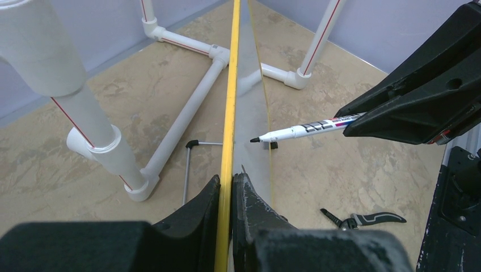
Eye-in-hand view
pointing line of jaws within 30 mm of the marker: no
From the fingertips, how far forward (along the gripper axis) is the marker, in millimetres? The forward offset of the marker from the gripper's fingertips along the approach axis is 49 mm.
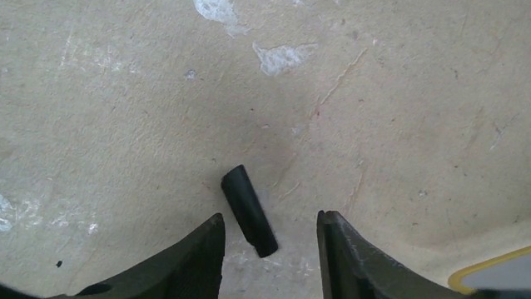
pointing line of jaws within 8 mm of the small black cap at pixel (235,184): no
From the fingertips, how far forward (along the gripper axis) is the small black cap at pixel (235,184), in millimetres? The forward offset of the small black cap at pixel (235,184) from the gripper's fingertips along the approach axis is 20 mm.
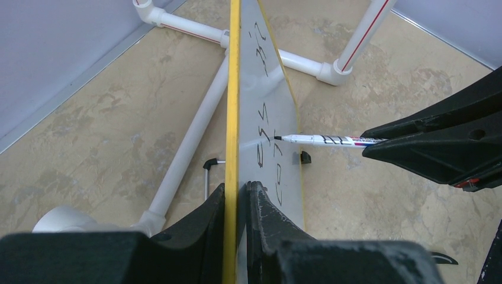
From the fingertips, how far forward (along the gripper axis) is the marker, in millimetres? The forward offset of the marker from the gripper's fingertips along the approach axis is 81 mm.
